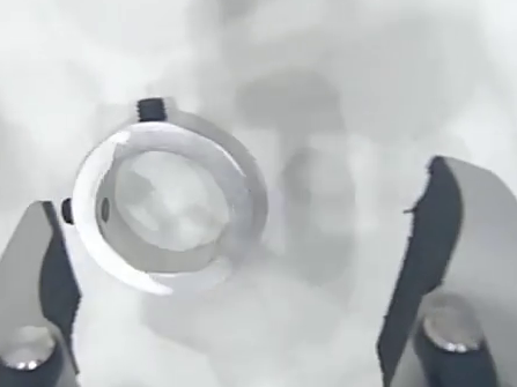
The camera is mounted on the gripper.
Prompt: What's the grasp width for the silver flanged hub seen at x=112, y=236?
Response: 5.0 centimeters.

Prompt: distance camera the silver flanged hub seen at x=112, y=236
Response: 16.1 centimeters.

